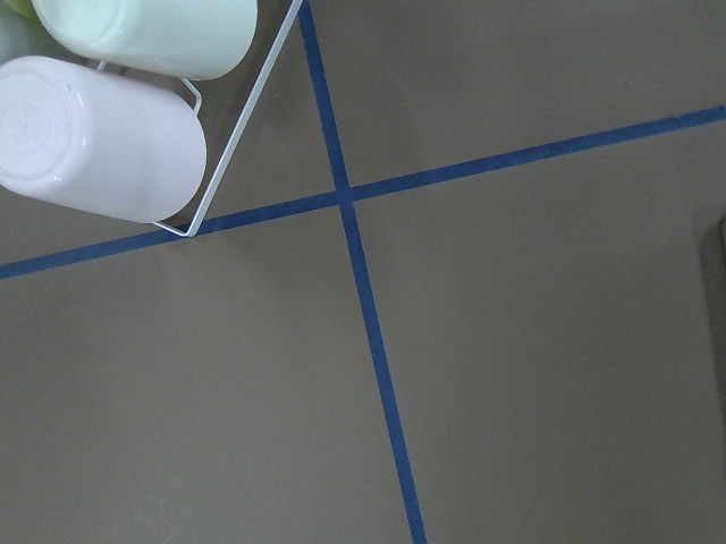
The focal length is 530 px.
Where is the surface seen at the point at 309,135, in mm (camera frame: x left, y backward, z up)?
(38, -367, 97)

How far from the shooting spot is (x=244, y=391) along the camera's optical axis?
14.83 inches

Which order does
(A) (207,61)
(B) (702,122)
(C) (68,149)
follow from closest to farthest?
(C) (68,149) < (A) (207,61) < (B) (702,122)

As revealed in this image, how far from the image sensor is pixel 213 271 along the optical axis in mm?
373

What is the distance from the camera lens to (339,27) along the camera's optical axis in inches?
14.27

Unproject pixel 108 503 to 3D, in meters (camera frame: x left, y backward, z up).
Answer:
(0.186, -0.383, -0.167)

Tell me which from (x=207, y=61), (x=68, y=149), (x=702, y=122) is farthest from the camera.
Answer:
(x=702, y=122)

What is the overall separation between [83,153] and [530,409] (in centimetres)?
31.5

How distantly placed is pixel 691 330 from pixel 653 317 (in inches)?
1.08

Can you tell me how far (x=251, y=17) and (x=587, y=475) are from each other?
0.364 m

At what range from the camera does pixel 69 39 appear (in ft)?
0.722

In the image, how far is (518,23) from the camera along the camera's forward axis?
0.359 meters

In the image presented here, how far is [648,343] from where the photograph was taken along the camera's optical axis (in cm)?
36.7

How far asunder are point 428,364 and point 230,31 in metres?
0.242

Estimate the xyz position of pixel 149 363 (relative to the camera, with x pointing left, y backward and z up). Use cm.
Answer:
(15.3, -37.8, -6.3)

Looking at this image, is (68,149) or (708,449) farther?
(708,449)

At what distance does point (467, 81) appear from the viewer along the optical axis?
1.188 feet

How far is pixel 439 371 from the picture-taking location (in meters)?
0.372

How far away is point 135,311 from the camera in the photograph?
37.6 cm

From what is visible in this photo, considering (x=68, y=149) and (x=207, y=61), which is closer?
(x=68, y=149)

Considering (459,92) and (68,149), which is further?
(459,92)

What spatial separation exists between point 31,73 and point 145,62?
5.0 centimetres

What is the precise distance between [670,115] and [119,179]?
13.70 inches
